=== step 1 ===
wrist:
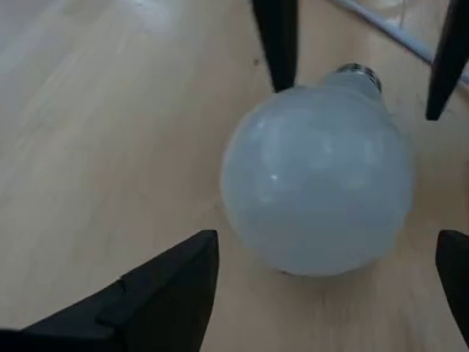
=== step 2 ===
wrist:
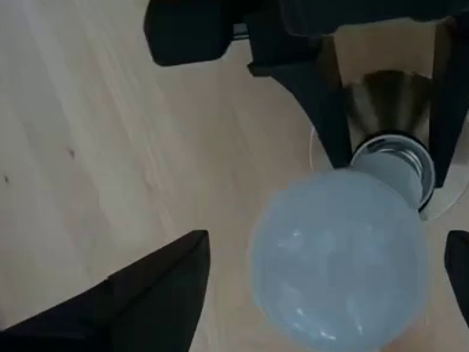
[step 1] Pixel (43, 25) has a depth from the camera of 267 mm.
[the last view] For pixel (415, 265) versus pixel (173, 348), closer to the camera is pixel (173, 348).
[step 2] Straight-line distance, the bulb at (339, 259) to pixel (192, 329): 44 mm.
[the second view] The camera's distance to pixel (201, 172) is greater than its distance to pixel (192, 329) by 181 mm.
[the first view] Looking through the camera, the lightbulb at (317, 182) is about 97 mm away.
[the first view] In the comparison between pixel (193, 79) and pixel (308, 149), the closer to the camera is pixel (308, 149).
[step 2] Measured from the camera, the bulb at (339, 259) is 109 mm away.
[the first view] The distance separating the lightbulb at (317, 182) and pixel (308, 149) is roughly 9 mm.
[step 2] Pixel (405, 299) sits 108 mm from the camera.
